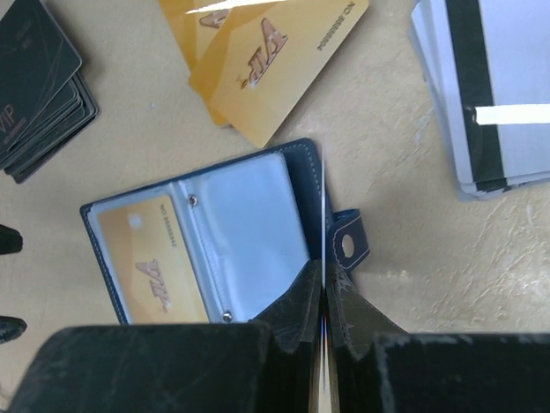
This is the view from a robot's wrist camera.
> With 2 in more along my pointing direction, would I still be short of the gold card @ <158, 284>? (Y/N)
N
> In this wrist-cam shot, is the gold card @ <158, 284> right of the fingers? (Y/N)
N
